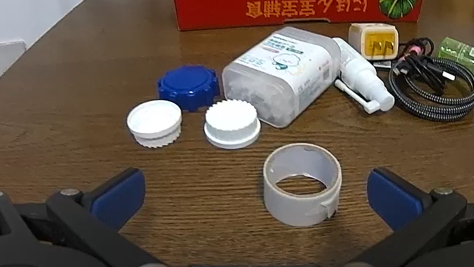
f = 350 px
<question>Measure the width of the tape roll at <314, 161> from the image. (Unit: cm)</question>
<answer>~4.2 cm</answer>
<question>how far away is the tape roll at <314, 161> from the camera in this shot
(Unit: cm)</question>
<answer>~20.9 cm</answer>
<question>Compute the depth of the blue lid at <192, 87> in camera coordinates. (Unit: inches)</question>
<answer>~11.0 in</answer>
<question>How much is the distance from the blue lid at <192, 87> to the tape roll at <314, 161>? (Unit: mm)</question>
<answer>~122 mm</answer>
